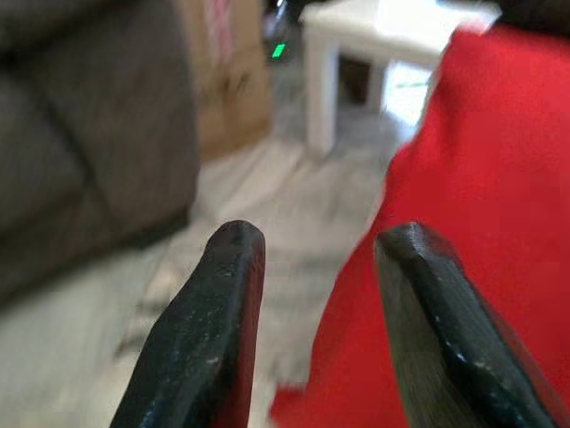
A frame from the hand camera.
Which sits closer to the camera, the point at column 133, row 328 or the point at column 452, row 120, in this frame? The point at column 452, row 120, by the look of it.
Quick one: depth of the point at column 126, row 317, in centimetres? It's 68.5 centimeters away.
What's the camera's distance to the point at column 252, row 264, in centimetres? It's 7.9 centimeters away.
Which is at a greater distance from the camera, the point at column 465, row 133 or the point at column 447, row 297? The point at column 465, row 133 is the farther one.
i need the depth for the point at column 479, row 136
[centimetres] 25.6 centimeters or so.
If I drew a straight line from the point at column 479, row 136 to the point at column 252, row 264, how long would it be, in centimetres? Roughly 23.4 centimeters in a straight line.
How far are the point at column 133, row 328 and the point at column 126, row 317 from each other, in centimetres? The distance is about 3.3 centimeters.
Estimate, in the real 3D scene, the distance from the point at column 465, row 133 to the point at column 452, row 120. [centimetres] Approximately 2.0 centimeters.
